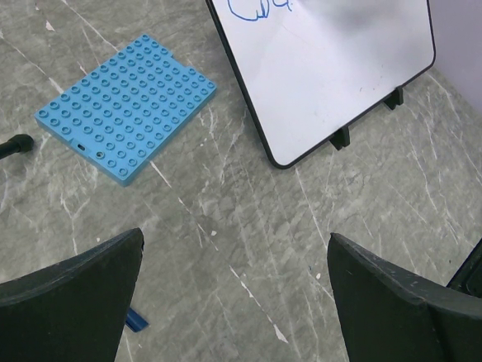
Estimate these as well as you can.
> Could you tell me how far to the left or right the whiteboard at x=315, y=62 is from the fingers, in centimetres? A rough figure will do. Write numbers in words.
right: nine centimetres
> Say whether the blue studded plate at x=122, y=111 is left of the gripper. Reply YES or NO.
YES
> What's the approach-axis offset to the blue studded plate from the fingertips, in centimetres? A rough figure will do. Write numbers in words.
twenty-five centimetres
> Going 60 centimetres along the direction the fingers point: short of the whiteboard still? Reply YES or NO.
NO
